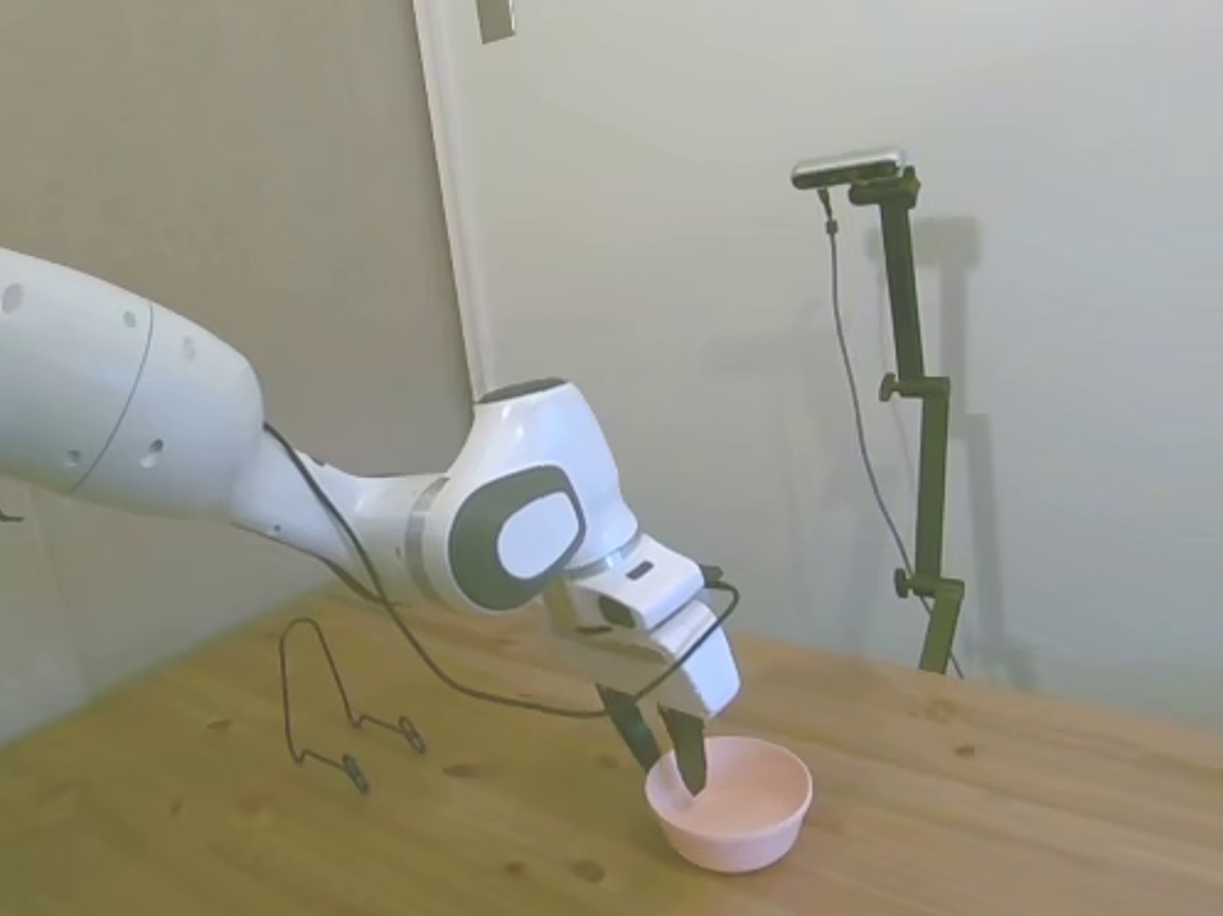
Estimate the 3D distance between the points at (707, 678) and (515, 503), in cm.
18.6
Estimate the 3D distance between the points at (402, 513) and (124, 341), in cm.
23.8
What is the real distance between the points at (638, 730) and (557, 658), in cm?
8.8
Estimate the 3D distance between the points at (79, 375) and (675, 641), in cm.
40.4
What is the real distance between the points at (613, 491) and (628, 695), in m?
0.197
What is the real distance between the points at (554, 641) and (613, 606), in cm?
14.4
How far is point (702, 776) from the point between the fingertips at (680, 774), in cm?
4.3
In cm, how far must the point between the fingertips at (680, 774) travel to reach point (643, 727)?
4.6
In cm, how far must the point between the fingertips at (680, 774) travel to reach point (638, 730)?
4.7
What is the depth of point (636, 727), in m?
0.795
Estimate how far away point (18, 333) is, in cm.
43.1
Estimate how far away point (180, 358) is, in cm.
47.7
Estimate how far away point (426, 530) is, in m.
0.623
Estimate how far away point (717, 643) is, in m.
0.671
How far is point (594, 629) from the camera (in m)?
0.717
